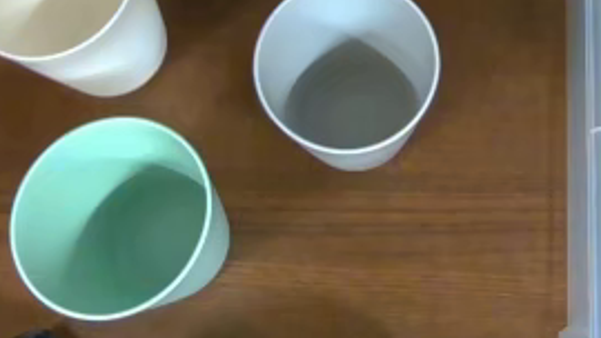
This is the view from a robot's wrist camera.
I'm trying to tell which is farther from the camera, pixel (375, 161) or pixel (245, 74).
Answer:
pixel (245, 74)
